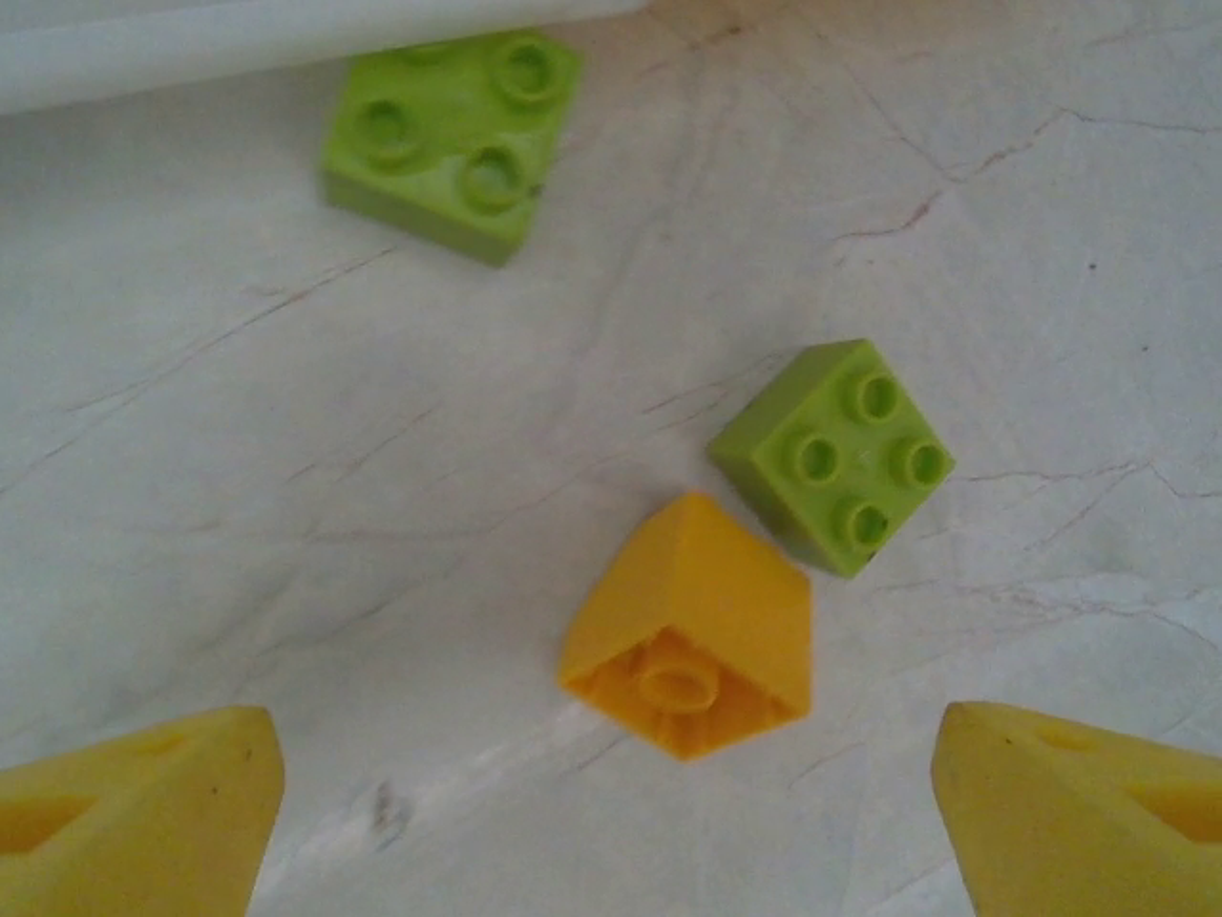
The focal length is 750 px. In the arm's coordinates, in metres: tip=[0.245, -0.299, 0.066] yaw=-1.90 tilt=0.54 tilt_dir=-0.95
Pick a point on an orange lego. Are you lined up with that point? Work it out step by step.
Orange lego: at (690, 640)
Going straight down, the gripper lands at: (519, 647)
Error right in the picture: about 0.024 m
Error up in the picture: about 0.004 m
Picture right, in the arm's axes = (cos(yaw), sin(yaw)) = (cos(-1.90), sin(-1.90)) = (-0.323, -0.946)
Picture up, in the arm's axes = (-sin(yaw), cos(yaw)) = (0.946, -0.323)
Move = error right * picture right + error up * picture up = 0.024 * (-0.323, -0.946) + 0.004 * (0.946, -0.323) = (-0.004, -0.024) m
Goal = tip + move = (0.245, -0.299) + (-0.004, -0.024) = (0.241, -0.323) m
Distance to move = sqrt((-0.004)^2 + (-0.024)^2) = 0.024 m
Lined up (within 0.02 m)? 0.024 >= 0.02, so no
